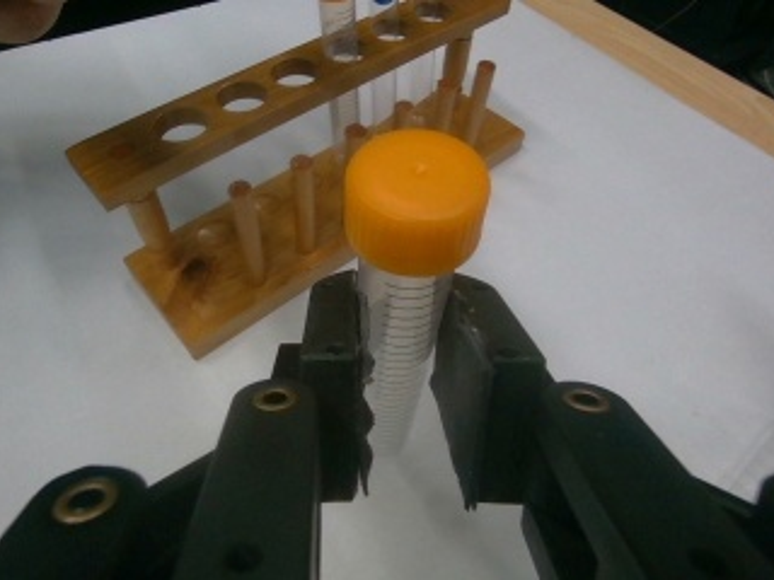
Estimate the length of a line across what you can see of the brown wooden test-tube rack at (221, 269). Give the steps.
Real size ≈ 22.1 cm
Opposite edges: (128, 256), (464, 69)
Apparent size = √((464 - 128)² + (256 - 69)²) = 385 px
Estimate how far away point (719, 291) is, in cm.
27.1
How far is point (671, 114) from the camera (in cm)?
36.2
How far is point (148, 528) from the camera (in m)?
0.059
